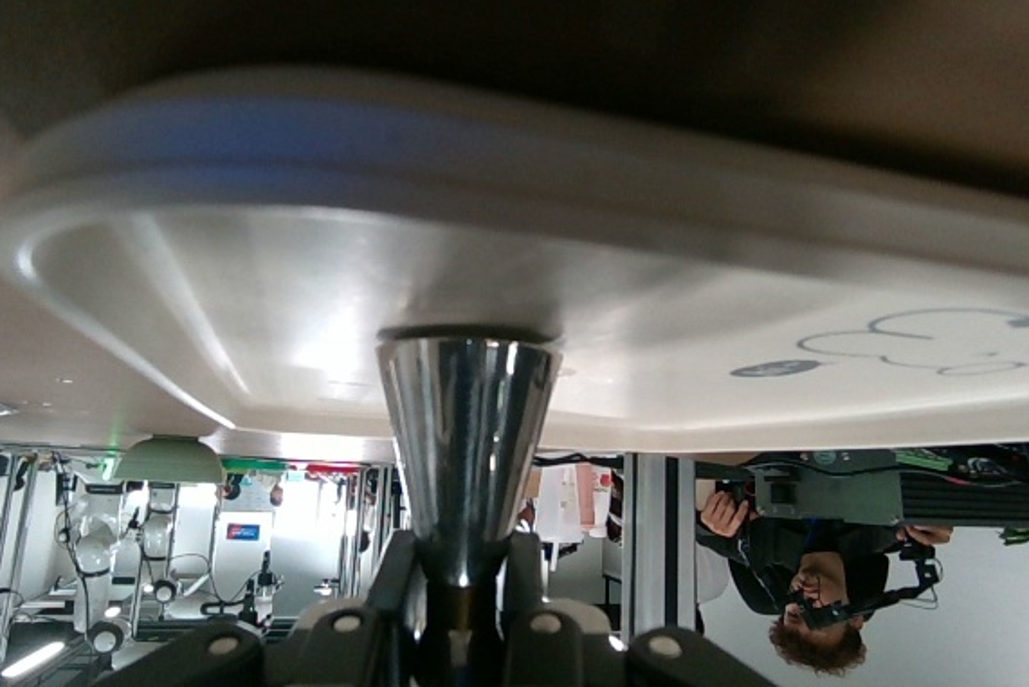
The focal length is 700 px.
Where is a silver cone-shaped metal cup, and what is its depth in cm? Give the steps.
Position in the image: (467, 397)
Endpoints: (468, 338), (468, 586)
Apparent span = 586 - 338 = 248 px
Physical span: about 4.8 cm
Distance = focal length * physical span / apparent span = 700 * 4.8 / 248 = 13.5 cm
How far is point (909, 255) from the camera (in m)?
0.07
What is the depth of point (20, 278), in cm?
7.5
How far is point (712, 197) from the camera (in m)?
0.07
